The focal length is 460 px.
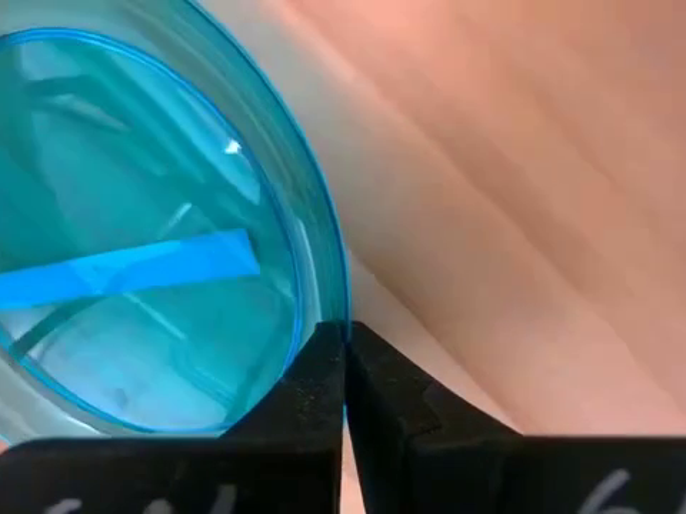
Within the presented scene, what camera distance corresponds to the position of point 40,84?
122mm

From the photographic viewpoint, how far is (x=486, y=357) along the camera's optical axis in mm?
110

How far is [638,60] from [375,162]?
0.046 m

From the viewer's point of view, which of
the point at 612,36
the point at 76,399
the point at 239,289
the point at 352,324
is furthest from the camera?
the point at 76,399

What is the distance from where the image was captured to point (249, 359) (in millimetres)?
133

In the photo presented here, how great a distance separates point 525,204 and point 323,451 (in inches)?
2.91

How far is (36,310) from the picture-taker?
14.8 centimetres

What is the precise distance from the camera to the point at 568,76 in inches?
3.25

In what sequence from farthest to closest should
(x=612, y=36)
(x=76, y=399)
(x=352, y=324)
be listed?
(x=76, y=399)
(x=352, y=324)
(x=612, y=36)

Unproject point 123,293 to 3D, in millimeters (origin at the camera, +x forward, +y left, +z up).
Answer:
(136, 67, -11)

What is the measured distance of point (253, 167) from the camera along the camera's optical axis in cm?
11.6

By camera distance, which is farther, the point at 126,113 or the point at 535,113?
the point at 126,113

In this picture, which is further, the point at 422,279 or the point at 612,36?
the point at 422,279

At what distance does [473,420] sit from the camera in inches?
2.52

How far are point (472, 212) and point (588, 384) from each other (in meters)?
0.048

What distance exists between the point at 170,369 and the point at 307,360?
0.078m

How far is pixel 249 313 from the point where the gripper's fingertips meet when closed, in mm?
33

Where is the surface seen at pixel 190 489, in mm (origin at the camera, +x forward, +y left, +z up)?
(35, 12, -18)

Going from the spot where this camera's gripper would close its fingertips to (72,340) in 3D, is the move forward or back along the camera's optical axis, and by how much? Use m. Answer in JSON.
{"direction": "forward", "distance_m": 0.040}

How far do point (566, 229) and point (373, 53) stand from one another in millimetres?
50

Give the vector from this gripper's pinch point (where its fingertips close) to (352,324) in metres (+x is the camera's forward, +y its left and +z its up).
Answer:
(-0.005, -0.001, 0.004)

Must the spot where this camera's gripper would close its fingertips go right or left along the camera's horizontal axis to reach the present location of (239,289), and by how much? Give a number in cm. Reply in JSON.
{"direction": "left", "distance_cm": 3.0}

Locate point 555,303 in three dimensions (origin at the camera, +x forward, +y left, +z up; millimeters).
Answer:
(101, -44, -10)

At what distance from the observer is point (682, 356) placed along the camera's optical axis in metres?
0.099

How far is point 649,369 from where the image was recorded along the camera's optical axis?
0.102m

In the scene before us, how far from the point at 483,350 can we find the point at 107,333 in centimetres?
11.3

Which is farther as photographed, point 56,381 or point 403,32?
point 56,381
